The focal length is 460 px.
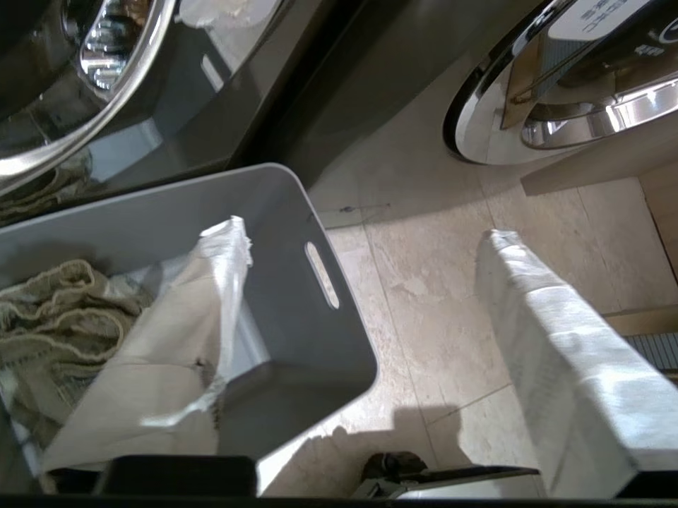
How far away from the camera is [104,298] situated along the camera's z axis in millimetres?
468

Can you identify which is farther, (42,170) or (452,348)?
(452,348)

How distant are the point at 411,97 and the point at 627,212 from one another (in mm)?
1112

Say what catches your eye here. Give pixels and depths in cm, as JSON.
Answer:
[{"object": "clothes", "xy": [40, 325], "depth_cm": 44.6}, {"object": "basket", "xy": [323, 331], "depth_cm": 52.8}, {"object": "pale floor tiles", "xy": [429, 283], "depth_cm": 87.7}]

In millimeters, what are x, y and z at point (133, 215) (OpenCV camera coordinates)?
(-188, -35, 414)

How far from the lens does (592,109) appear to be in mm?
534

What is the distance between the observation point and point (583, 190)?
117.3 centimetres

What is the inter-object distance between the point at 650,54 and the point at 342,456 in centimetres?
64.6

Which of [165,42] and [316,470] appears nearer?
[165,42]

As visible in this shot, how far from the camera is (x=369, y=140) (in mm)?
446

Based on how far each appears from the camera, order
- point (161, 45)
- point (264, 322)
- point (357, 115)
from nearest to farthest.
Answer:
point (161, 45), point (357, 115), point (264, 322)

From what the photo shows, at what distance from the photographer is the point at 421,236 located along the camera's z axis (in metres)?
0.892

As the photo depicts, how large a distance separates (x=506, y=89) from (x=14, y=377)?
1.804 feet

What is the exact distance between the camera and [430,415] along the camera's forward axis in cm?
81.1

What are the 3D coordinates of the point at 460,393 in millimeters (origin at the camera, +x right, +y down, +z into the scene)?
(225, 259, 852)

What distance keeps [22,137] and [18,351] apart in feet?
0.949

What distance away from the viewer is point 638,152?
0.915 m

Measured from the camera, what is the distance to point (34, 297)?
43.8cm
